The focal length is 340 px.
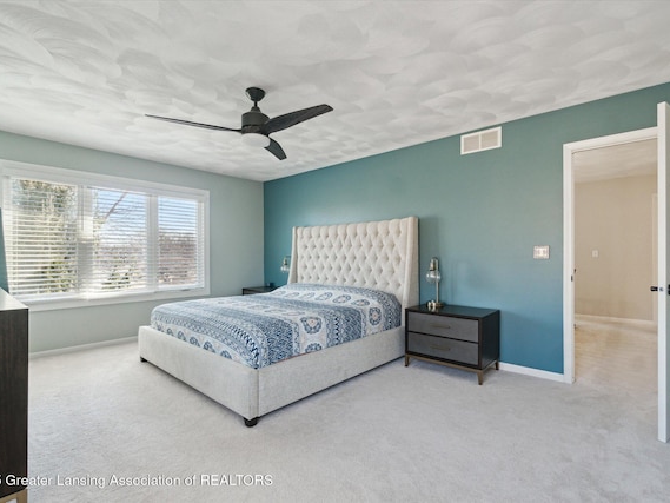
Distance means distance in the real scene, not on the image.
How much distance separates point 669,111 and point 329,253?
3787mm

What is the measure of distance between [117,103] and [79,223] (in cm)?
207

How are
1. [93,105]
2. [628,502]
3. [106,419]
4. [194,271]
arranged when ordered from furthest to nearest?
[194,271]
[93,105]
[106,419]
[628,502]

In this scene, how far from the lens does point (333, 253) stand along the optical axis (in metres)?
4.94

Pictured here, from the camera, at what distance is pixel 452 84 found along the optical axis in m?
2.73

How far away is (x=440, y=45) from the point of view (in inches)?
87.3

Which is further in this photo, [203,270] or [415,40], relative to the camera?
[203,270]

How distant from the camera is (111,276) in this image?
184 inches

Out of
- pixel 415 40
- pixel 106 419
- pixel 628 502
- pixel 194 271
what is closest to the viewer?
pixel 628 502

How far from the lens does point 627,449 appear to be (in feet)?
6.79

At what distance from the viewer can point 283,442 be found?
2.26 metres

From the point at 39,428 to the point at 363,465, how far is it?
7.75 feet

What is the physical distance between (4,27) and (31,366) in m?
3.37

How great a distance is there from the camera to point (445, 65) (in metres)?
2.46

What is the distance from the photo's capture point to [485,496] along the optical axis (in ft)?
5.61

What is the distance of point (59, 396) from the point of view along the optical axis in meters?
3.03

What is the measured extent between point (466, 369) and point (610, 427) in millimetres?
1125

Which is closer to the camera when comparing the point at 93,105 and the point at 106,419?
the point at 106,419

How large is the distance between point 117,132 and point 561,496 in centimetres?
496

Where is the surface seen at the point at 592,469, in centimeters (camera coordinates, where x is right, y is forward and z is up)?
(149, 189, -126)

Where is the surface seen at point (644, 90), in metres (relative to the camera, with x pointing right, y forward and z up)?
(2.64, 2.78, 1.38)

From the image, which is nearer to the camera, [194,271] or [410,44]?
[410,44]

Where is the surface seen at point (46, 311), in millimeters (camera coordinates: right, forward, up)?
(-3484, 4178, -727)
